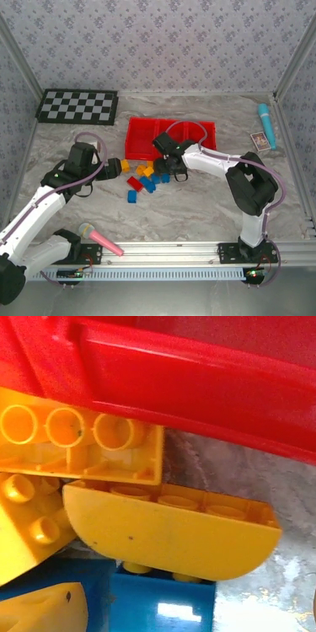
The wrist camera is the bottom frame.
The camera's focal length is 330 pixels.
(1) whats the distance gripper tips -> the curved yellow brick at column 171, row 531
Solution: 2.0 cm
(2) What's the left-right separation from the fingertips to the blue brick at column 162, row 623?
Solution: 1.1 cm to the left
